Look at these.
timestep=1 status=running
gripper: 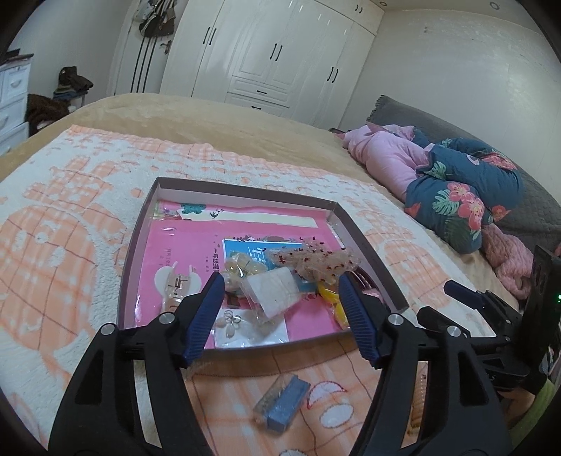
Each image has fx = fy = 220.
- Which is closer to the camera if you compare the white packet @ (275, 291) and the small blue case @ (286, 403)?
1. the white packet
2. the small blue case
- 2. the small blue case
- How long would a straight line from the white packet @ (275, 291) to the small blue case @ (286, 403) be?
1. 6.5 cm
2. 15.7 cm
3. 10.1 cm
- 3. 10.1 cm
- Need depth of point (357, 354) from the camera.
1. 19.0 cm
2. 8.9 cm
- 1. 19.0 cm
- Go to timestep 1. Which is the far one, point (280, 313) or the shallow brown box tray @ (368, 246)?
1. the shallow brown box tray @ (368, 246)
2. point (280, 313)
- 1. the shallow brown box tray @ (368, 246)
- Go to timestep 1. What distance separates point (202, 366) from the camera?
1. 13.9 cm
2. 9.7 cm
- 1. 13.9 cm
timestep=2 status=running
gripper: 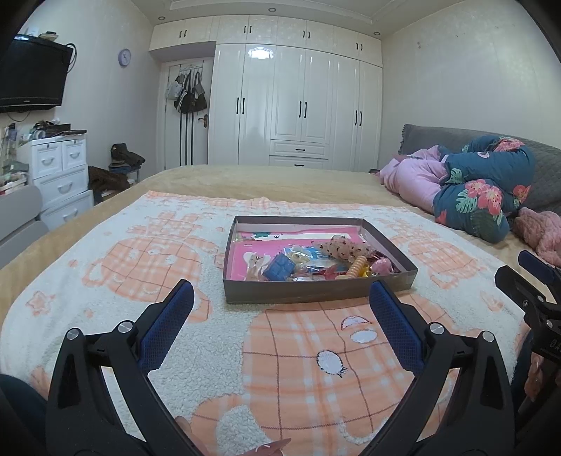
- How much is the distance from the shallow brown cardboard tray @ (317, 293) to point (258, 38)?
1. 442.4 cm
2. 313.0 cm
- 2. 313.0 cm
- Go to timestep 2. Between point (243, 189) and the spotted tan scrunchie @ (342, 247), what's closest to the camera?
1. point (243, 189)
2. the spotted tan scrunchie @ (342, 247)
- 2. the spotted tan scrunchie @ (342, 247)
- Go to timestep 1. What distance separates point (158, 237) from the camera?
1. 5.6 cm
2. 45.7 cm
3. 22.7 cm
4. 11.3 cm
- 3. 22.7 cm
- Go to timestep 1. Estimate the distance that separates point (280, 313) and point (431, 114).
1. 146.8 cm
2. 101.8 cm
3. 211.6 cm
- 3. 211.6 cm
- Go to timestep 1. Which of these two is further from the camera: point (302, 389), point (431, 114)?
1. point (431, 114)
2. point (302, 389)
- 1. point (431, 114)
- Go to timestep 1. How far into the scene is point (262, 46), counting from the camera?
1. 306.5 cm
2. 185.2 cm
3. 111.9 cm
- 2. 185.2 cm
